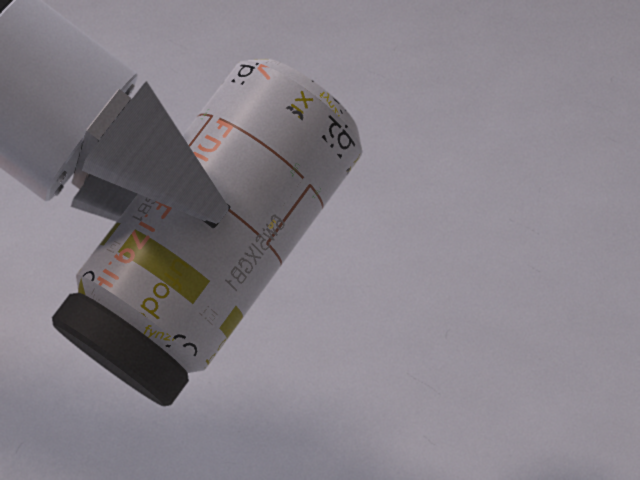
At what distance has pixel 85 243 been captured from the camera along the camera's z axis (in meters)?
0.934

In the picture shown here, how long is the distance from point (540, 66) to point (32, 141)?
0.639 meters

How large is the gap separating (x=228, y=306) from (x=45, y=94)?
101mm

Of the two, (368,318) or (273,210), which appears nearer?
(273,210)

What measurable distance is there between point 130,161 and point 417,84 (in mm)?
601

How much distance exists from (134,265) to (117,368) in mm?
38

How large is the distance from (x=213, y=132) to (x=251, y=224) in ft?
0.125

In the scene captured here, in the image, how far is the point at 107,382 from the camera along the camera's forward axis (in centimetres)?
81.1

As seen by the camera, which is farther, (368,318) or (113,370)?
(368,318)

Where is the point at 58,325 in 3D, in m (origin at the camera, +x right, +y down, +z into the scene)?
(-0.096, 0.031, 0.554)

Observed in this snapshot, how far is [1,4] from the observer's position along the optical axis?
1.806 feet

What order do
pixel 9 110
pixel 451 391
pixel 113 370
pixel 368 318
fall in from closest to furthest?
pixel 9 110
pixel 113 370
pixel 451 391
pixel 368 318

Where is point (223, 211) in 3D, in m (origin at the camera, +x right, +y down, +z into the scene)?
(-0.035, -0.010, 0.541)

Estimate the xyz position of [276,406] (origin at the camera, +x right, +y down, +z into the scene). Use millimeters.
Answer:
(-23, 87, 786)

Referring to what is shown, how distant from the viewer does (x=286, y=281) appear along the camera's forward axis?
886 mm

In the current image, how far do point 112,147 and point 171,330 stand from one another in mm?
73

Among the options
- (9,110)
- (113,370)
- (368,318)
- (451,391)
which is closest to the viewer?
(9,110)

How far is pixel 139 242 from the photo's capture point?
550mm

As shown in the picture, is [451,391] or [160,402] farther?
[451,391]

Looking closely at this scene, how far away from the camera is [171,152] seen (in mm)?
526

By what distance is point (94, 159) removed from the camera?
51.2cm

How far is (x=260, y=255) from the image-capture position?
0.559 metres

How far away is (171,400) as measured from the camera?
56.0 cm
